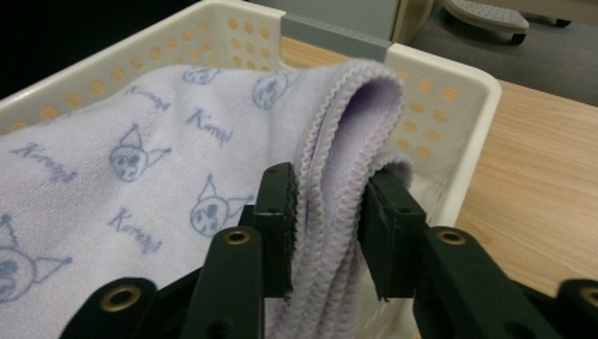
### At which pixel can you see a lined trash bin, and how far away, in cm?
Not in frame.

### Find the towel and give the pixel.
[141, 163]

